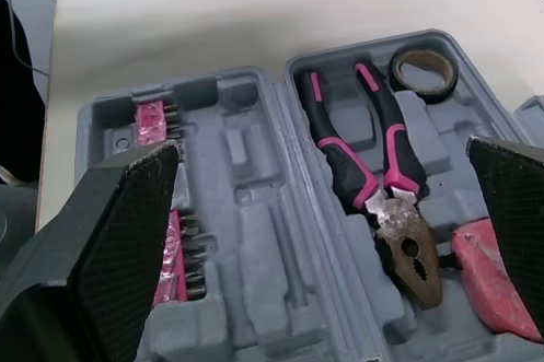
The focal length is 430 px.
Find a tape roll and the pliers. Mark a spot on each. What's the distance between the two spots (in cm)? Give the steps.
Tape roll: at (432, 60), depth: about 28.9 cm
Pliers: at (406, 244), depth: about 21.1 cm
Offset in the image plane: about 10.9 cm
Depth offset = 28.9 - 21.1 = 7.8 cm
Straight-line distance = sqrt(offset in the image plane^2 + depth offset^2) = sqrt(10.9^2 + 7.8^2) = 13.4 cm
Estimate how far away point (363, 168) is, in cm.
23.3
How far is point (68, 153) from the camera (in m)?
0.264
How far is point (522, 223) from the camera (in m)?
0.081
